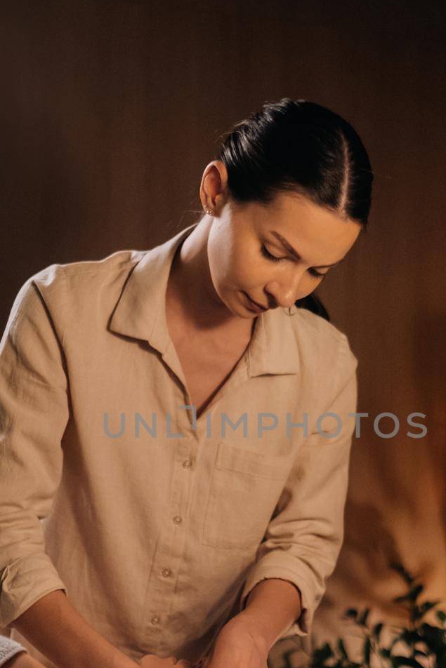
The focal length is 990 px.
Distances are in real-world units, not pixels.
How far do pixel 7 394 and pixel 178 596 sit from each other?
459 mm

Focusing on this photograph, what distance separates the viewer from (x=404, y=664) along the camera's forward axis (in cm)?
254

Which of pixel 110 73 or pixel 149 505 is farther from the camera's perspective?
pixel 110 73

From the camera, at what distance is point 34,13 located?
2598 mm

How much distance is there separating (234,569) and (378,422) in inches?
57.8

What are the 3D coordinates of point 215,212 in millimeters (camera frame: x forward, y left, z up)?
(1499, 11, 179)

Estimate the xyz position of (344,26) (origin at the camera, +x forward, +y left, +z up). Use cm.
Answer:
(296, -36, 89)

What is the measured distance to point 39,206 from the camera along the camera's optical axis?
262 centimetres

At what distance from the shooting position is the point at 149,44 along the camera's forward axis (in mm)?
2723

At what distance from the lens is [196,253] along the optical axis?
1610 mm

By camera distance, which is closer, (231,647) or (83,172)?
(231,647)

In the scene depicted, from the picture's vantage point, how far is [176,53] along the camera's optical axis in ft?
9.04

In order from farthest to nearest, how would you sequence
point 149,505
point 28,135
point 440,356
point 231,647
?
point 440,356, point 28,135, point 149,505, point 231,647

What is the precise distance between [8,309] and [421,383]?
1.31 m

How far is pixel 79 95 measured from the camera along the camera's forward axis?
2646 mm

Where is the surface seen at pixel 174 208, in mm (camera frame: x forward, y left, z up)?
(2763, 132, 341)

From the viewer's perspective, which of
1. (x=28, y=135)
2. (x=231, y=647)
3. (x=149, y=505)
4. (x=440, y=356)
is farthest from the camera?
(x=440, y=356)

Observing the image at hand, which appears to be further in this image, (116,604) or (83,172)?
(83,172)

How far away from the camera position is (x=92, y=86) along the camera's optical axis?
8.73 ft

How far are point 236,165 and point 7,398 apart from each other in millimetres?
485

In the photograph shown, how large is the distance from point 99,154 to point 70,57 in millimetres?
248

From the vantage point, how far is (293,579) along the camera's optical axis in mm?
1550

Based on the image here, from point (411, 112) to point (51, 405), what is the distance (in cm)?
190
